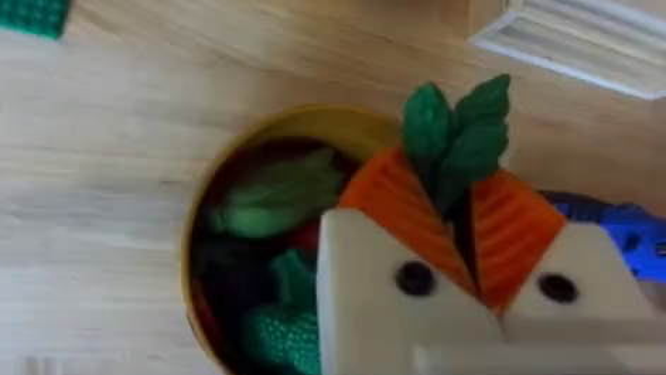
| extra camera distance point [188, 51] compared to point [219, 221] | 3.8 inches |
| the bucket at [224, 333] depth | 8.9 inches |
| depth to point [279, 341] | 8.5 inches |
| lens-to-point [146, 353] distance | 11.0 inches |
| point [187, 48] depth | 13.0 inches |
